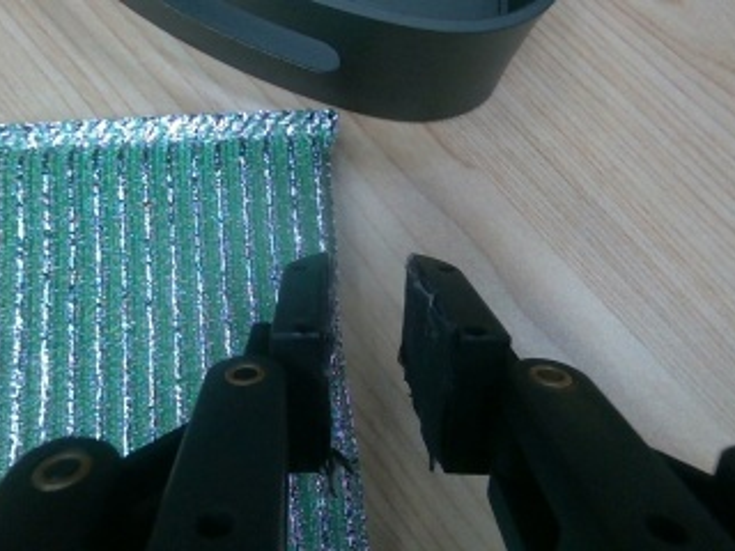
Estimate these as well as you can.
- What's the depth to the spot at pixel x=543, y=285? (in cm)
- 14.8 cm.
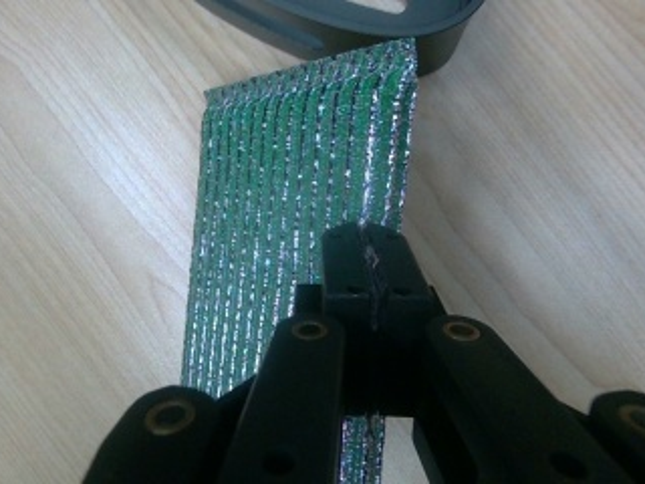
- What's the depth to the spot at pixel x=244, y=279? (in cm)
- 15.3 cm.
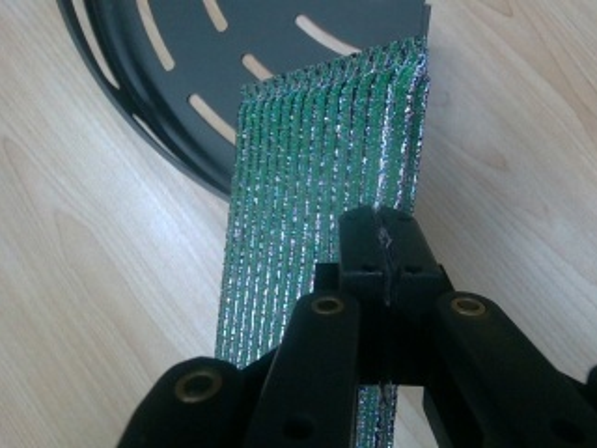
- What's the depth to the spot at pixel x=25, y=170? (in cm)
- 26.6 cm.
